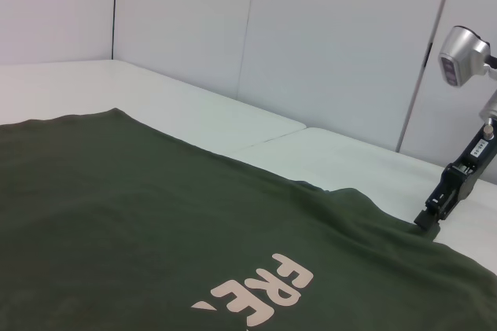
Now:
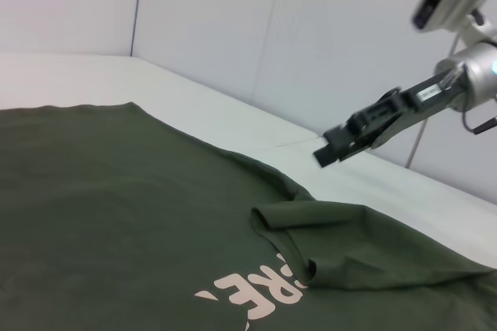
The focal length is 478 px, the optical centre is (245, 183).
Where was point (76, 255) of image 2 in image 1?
[70, 275]
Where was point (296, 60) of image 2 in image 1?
[278, 51]
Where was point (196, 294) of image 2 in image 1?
[194, 306]
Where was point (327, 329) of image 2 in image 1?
[327, 328]
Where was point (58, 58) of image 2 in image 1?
[38, 68]
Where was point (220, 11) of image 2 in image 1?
[198, 7]
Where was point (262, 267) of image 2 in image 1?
[258, 270]
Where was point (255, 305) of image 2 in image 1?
[254, 311]
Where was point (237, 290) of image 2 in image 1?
[235, 297]
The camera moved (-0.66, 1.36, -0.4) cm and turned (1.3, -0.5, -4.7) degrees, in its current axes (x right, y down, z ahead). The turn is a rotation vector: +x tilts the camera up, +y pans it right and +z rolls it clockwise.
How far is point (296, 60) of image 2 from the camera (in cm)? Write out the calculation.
Same point in image 1: (278, 51)
Lens distortion: small
Without the rotation = (278, 51) rotated by (-1.3, 0.5, 4.7) degrees = (292, 66)
Shift in y = 66 - 60 = 6 px, too small to triangulate
Depth by eye: about 97.5 cm
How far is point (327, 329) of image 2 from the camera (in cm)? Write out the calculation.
Same point in image 1: (327, 328)
Lens distortion: small
Without the rotation = (327, 328) rotated by (-1.3, 0.5, 4.7) degrees = (319, 347)
Shift in y = 347 - 329 = 18 px
Pixels from centre = 347 - 183 = 164 px
Depth = (focal length * move down - pixels from centre * move ahead) / shift = (478 * 1.36 - 164 * (-0.4)) / 18 = (650.08 - (-65.6)) / 18 = 715.68 / 18 = 39.8 cm
